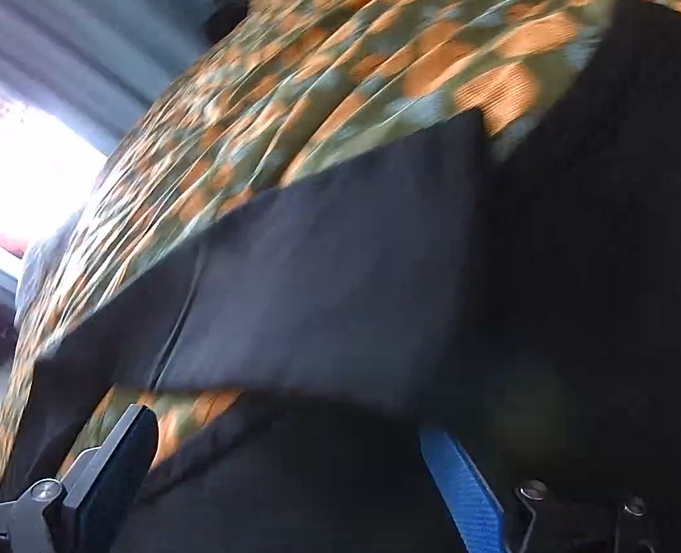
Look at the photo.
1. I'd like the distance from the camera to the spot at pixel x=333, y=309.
150 millimetres.
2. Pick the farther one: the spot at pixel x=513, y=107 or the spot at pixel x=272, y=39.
The spot at pixel x=272, y=39.
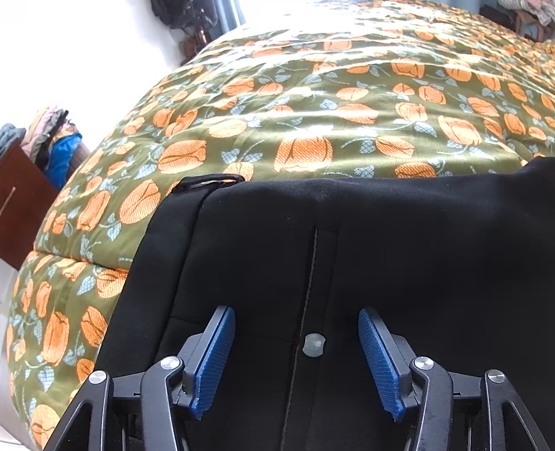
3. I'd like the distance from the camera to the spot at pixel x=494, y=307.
89 millimetres.
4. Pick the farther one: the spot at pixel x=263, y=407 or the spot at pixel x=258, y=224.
The spot at pixel x=258, y=224.
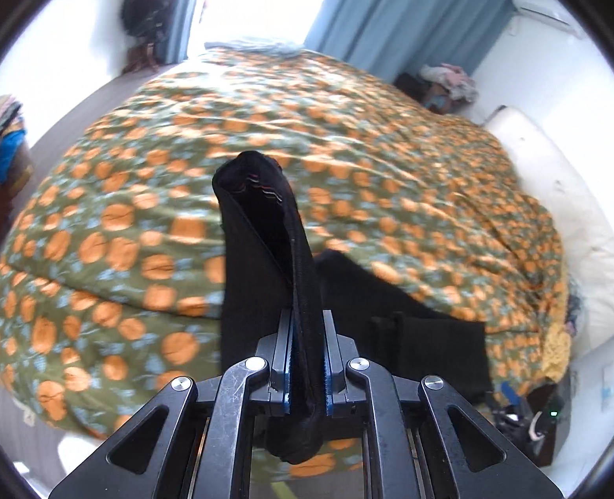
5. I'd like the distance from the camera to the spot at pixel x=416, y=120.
1014 millimetres.
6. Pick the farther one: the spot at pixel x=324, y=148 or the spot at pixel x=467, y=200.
The spot at pixel x=467, y=200.
